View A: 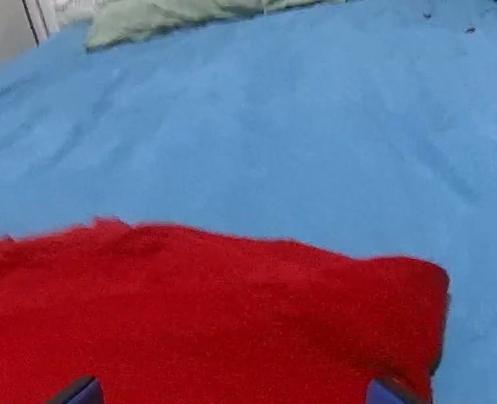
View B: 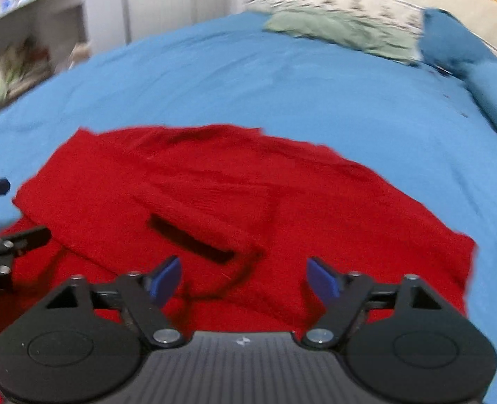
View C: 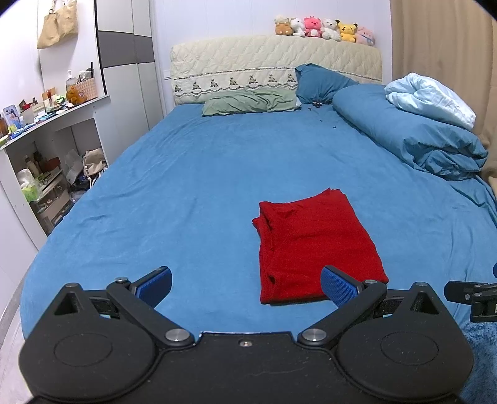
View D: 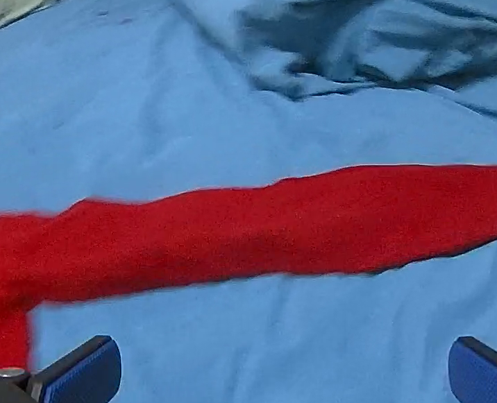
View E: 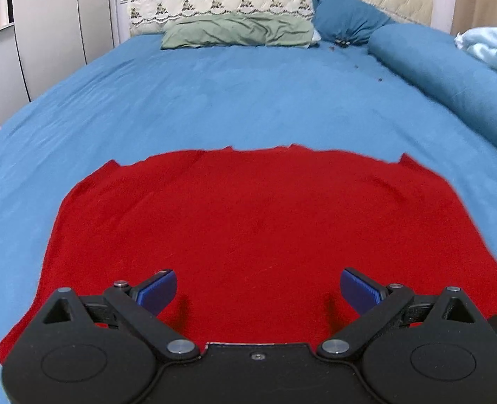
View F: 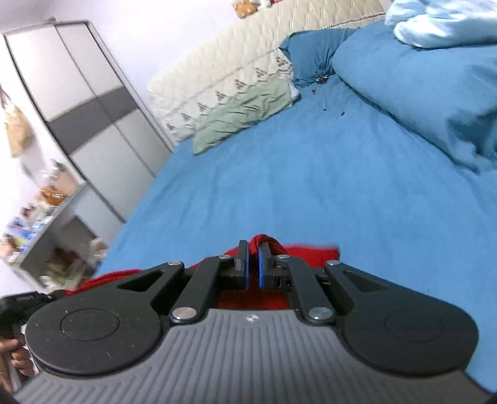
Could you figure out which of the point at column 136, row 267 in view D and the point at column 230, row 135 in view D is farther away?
The point at column 230, row 135 in view D, I'd say.
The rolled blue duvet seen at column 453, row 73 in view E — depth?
Its depth is about 45.1 cm.
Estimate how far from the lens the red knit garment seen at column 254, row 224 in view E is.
Looks like 22.4 cm.
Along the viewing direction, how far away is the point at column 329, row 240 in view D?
That's 36.8 cm.
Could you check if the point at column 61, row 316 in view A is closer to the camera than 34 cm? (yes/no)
yes
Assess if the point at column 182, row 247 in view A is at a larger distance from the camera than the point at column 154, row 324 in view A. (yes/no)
yes
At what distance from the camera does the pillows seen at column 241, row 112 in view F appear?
Roughly 113.8 cm.
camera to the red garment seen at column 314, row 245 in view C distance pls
The camera is 41.9 cm from the red garment seen at column 314, row 245 in view C.
